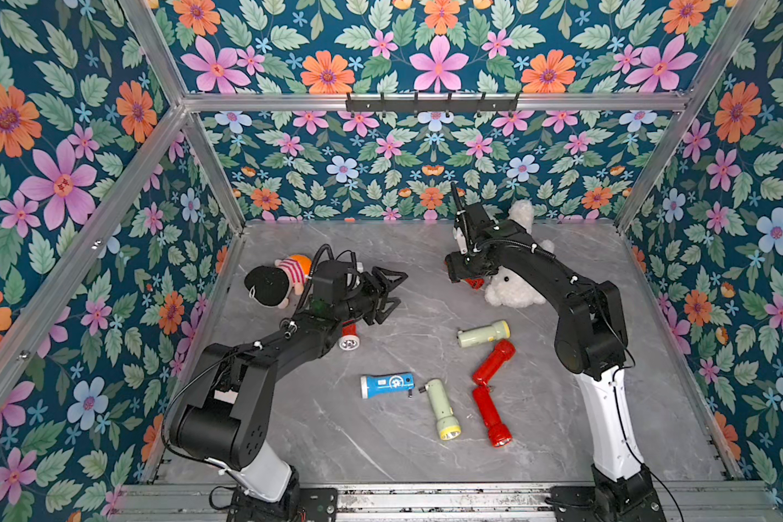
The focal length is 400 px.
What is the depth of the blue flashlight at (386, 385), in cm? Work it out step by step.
Opposite edges: (359, 385), (414, 385)
True size ≈ 12.0 cm
Size in pixels = 414 − 359 = 55 px
Depth = focal length × true size / size in pixels = 400 × 12.0 / 55 = 87.3 cm
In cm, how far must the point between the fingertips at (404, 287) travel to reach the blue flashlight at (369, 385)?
22.4
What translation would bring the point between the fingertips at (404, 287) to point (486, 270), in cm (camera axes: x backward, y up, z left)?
-3.7, 3.5, -18.8
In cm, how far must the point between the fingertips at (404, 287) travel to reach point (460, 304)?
21.4
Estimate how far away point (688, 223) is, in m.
0.987
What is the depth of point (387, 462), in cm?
81.0
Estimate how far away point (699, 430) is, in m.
0.855
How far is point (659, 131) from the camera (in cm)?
102.1
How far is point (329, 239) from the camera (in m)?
1.195
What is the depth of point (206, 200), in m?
1.112
